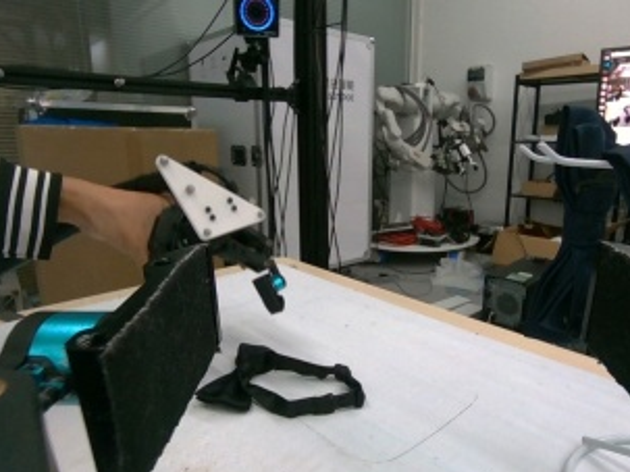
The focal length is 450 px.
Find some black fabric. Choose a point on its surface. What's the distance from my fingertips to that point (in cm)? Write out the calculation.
Where the fingertips would meet: at (390, 274), depth ≈ 11.2 cm
Black fabric: at (231, 391), depth ≈ 36.9 cm
Forward = object depth - fingertip depth = 36.9 - 11.2 = 25.7 cm
Right of the fingertips ≈ -10.9 cm
Down from the fingertips ≈ 11.1 cm
Total distance = √(forward² + right² + down²) = √(25.7² + (-10.9)² + 11.1²) = 30.0 cm
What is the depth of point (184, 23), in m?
2.876
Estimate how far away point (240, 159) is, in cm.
243.2
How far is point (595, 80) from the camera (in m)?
2.775
